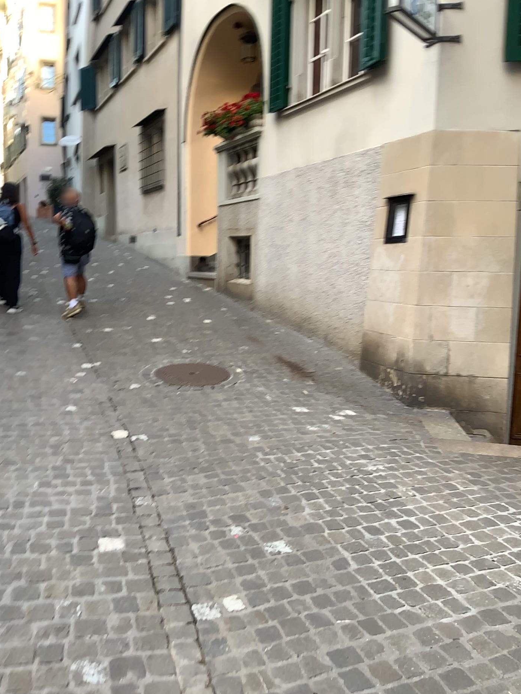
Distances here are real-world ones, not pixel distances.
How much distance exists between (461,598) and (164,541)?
1.27 m

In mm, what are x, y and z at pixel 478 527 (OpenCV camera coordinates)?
(1043, 866, 2917)

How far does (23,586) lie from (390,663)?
1.36 metres

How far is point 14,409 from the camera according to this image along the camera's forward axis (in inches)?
173

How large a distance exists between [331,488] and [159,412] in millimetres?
1663

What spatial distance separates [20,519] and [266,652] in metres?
1.39

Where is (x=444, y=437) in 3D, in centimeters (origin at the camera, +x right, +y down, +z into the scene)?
(133, 65, 439)

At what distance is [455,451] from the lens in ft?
13.3

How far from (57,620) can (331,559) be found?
1134mm

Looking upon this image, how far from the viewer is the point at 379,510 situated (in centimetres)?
310

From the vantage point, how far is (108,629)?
2.12 metres

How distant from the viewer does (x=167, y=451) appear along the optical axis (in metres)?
3.80

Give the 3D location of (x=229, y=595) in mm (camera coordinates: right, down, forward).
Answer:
(-119, 963, 2359)

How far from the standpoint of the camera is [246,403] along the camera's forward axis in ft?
15.9

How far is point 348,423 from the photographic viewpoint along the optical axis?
4.58 metres

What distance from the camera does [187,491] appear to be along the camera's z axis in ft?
10.7

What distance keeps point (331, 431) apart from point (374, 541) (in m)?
1.59

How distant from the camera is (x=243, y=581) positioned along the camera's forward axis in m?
2.46
